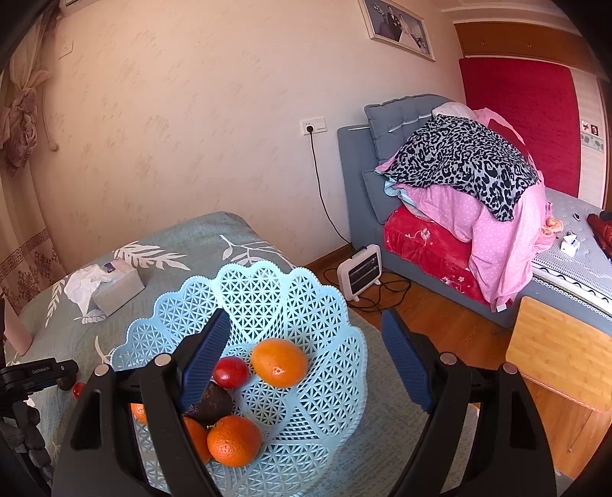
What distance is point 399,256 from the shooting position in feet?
4.205

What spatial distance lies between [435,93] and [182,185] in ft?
8.101

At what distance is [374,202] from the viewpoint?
1.326 m

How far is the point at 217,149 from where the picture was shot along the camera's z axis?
1005 millimetres

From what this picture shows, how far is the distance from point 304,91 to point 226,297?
130.4 centimetres

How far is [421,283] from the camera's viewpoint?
1.228m

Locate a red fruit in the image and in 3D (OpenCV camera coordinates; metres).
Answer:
(230, 372), at (-0.056, 0.094, 0.159)

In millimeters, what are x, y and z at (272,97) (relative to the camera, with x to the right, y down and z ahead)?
(-163, -806, 1045)

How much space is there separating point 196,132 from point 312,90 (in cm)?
70.5

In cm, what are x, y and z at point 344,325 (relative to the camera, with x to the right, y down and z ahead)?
(2.7, 4.9, 14.9)

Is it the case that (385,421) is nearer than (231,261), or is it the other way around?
(385,421)

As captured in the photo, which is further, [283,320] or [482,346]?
[482,346]

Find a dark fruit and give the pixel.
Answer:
(214, 405)

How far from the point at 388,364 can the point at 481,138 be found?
130.1 cm

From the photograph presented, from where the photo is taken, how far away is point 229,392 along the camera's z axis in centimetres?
16.3

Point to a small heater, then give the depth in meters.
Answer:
(360, 273), 1.249 meters

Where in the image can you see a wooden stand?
(559, 352)

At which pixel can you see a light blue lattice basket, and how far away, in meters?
(325, 306), 0.172 meters

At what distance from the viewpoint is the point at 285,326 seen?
7.88 inches

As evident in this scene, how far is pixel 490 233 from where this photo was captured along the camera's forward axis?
2.442 ft

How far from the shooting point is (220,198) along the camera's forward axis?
3.593 feet

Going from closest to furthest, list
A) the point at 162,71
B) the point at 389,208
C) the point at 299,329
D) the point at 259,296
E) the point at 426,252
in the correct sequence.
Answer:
the point at 299,329 < the point at 259,296 < the point at 162,71 < the point at 426,252 < the point at 389,208
